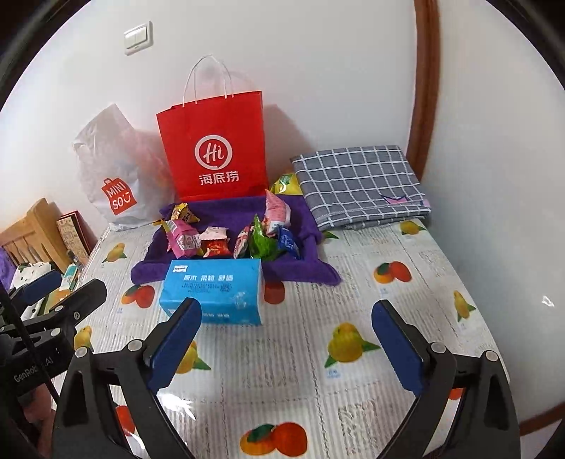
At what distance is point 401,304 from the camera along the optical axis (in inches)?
12.70

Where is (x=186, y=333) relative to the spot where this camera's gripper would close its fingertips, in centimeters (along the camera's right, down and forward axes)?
(-4.9, 0.8, -4.0)

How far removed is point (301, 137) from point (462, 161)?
1.480 ft

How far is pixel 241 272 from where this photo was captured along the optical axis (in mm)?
310

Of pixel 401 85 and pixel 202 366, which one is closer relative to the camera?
pixel 202 366

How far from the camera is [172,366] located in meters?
0.071

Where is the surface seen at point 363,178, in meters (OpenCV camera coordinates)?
(0.198, -0.161, 0.526)

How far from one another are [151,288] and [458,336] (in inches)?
22.27

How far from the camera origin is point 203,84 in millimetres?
393

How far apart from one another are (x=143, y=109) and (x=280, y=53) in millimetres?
369

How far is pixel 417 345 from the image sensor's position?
0.219 feet

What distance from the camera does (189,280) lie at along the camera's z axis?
29.7 cm

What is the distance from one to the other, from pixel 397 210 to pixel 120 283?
0.648 m

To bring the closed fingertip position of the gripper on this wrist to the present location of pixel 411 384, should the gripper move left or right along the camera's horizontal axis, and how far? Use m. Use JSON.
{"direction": "right", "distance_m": 0.047}

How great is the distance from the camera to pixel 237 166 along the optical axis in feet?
1.500

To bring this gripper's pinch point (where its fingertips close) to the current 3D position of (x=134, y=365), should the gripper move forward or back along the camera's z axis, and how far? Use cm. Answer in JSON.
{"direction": "back", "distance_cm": 7.6}

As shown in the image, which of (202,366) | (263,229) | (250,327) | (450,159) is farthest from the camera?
(450,159)

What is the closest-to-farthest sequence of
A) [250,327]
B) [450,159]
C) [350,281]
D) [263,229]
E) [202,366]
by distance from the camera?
[202,366] → [250,327] → [350,281] → [263,229] → [450,159]

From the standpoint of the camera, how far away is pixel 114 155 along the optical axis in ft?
1.104

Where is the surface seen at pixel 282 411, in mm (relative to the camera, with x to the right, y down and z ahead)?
(-6, 216, 212)

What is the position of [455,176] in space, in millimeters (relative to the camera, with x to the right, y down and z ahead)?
(467, -176, 451)

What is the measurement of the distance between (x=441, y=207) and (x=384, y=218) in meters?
0.259

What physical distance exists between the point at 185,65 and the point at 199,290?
1.641ft

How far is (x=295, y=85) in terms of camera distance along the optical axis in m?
0.432

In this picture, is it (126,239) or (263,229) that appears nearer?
(263,229)

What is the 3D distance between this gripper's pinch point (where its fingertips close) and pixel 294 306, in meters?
0.215

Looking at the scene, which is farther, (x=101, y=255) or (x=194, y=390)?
(x=101, y=255)
